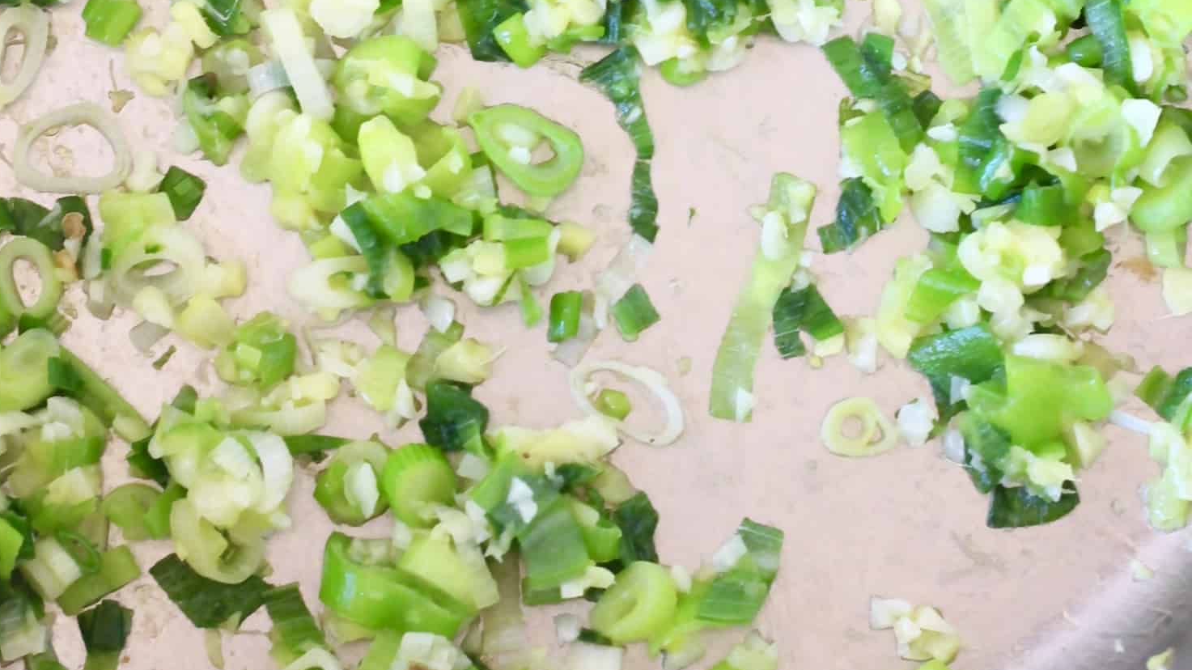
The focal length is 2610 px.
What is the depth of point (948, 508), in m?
0.405
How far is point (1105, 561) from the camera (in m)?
0.408
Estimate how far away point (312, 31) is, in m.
0.408
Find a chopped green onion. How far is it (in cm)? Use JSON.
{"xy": [761, 295], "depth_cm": 40.5}
